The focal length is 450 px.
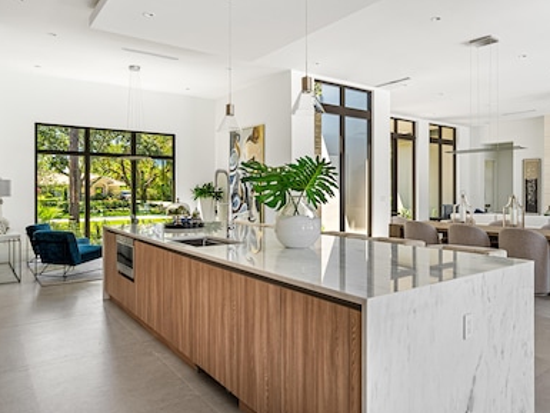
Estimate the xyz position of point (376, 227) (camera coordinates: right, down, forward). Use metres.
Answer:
(2.02, 0.42, 8.78)

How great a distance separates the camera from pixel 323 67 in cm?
725

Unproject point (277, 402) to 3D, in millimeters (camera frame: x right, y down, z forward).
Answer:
(18, 901, 2101)

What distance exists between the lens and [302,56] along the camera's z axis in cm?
667

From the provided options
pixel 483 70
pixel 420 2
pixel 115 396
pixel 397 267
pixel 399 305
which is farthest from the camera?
pixel 483 70

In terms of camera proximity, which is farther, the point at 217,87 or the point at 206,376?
the point at 217,87

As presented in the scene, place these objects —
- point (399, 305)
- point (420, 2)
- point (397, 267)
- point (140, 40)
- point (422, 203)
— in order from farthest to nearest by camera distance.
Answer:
point (422, 203)
point (140, 40)
point (420, 2)
point (397, 267)
point (399, 305)

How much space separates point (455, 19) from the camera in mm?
5064

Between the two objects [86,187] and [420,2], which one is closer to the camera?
[420,2]

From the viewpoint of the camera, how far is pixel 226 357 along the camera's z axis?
252 centimetres

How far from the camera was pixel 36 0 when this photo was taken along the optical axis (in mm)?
4742

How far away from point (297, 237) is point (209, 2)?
2519 millimetres

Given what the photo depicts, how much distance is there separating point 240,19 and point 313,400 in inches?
148

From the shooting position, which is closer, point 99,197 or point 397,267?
point 397,267

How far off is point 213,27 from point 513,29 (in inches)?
145

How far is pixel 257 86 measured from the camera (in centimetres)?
823

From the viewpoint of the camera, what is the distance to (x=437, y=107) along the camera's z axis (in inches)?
419

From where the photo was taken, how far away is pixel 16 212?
7.93m

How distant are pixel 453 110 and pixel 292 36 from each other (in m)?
7.47

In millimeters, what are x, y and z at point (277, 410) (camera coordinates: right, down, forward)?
(18, 941, 2104)

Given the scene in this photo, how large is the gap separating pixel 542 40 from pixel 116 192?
7.71 metres

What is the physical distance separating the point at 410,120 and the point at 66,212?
8514 millimetres

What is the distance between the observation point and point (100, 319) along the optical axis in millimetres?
4300
